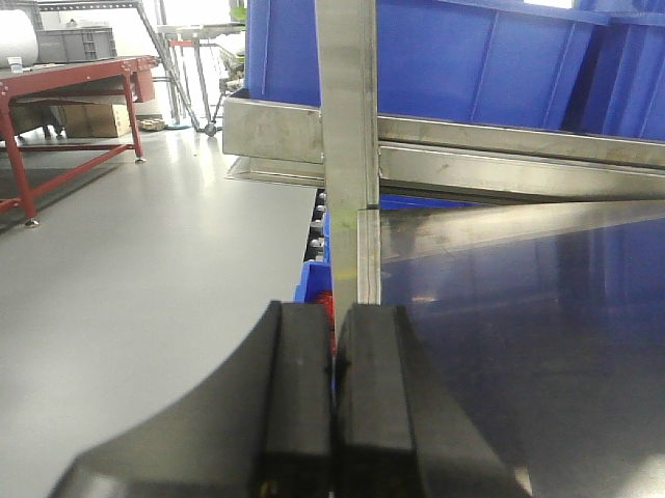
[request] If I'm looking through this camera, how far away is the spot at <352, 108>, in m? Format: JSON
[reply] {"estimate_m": 0.565}
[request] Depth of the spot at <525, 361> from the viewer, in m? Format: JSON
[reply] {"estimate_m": 0.337}
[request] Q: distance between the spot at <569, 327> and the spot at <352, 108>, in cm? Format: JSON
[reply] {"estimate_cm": 32.1}
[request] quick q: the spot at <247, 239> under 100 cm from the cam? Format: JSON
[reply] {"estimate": false}
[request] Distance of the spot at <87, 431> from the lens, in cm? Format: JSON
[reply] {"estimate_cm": 134.1}
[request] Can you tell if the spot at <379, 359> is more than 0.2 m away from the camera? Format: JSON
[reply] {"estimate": false}
